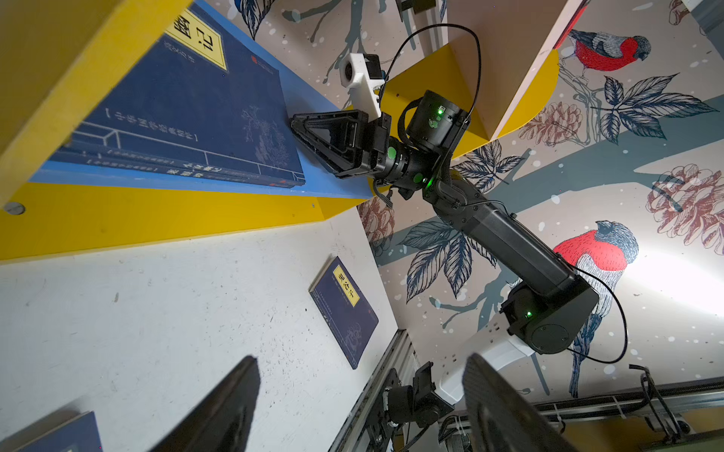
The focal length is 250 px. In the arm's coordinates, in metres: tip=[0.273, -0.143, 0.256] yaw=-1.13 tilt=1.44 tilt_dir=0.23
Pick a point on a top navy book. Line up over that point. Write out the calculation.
Top navy book: at (197, 107)
Going straight down, the gripper lands: below the image
Gap right in the image ≈ -0.093 m
Gap up in the image ≈ 0.148 m
Image right, in the arm's axes = (cos(yaw), sin(yaw)) = (cos(-1.13), sin(-1.13)) = (0.427, -0.904)
Image up, in the arm's axes = (-sin(yaw), cos(yaw)) = (0.904, 0.427)
Move = gap right · image right + gap up · image up = -0.093 · (0.427, -0.904) + 0.148 · (0.904, 0.427) = (0.094, 0.147) m
New position = tip + move = (0.273, -0.143) + (0.094, 0.147) = (0.367, 0.004) m
Length of the move = √(0.094² + 0.147²) = 0.174 m
Lined up already (within 0.02 m)? 0.174 ≥ 0.02, so no
